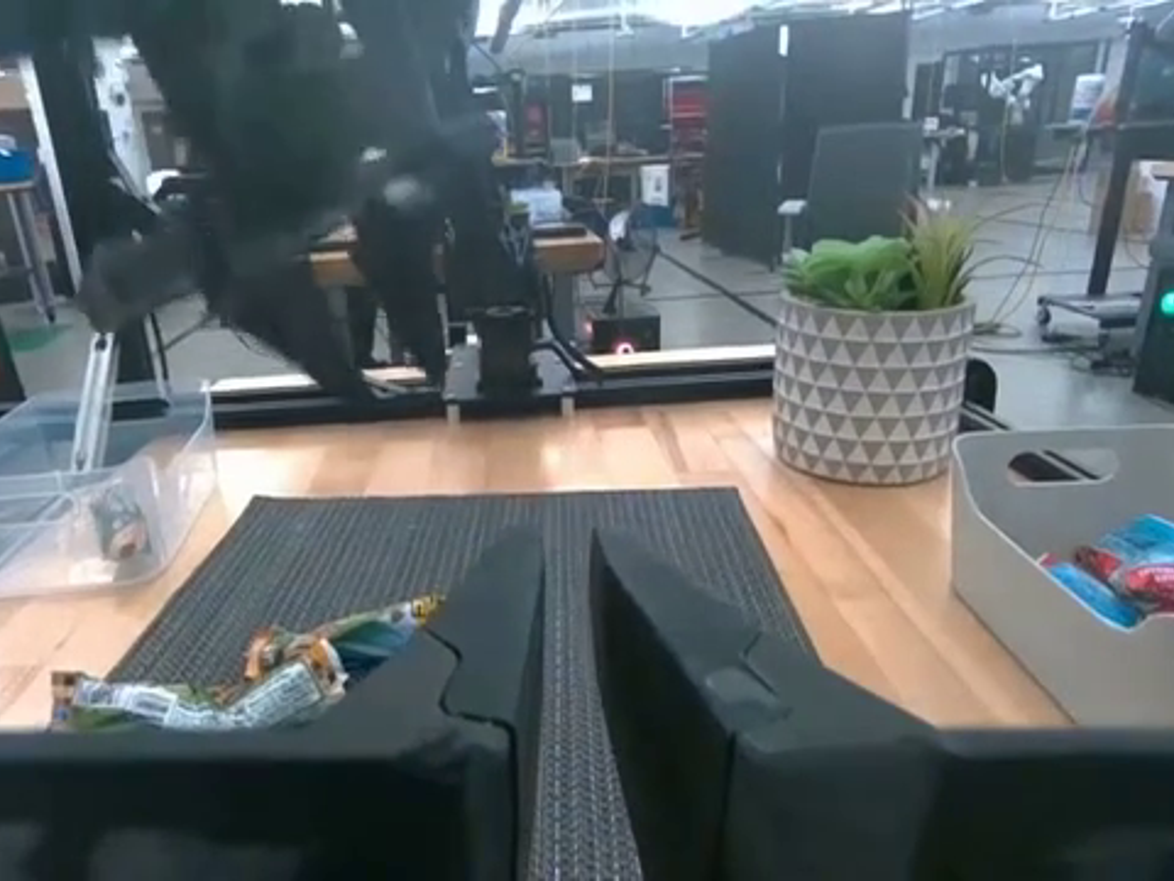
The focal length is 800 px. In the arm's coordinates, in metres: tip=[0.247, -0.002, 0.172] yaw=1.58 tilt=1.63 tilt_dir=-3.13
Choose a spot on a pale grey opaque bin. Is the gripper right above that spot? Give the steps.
Pale grey opaque bin: at (1170, 671)
Going straight down, the gripper lands: below the picture
Gap right in the picture ≈ 0.218 m
Gap up in the picture ≈ 0.142 m
Picture right, in the arm's axes = (cos(yaw), sin(yaw)) = (cos(1.58), sin(1.58)) = (-0.009, 1.000)
Picture up, in the arm's axes = (-sin(yaw), cos(yaw)) = (-1.000, -0.009)
Move = gap right × picture right + gap up × picture up = 0.218 × (-0.009, 1.000) + 0.142 × (-1.000, -0.009) = (-0.144, 0.217) m
Goal = tip + move = (0.247, -0.002) + (-0.144, 0.217) = (0.103, 0.215) m
Length of the move = √((-0.144)² + 0.217²) = 0.260 m
Lined up (within 0.02 m)? 0.260 ≥ 0.02, so no
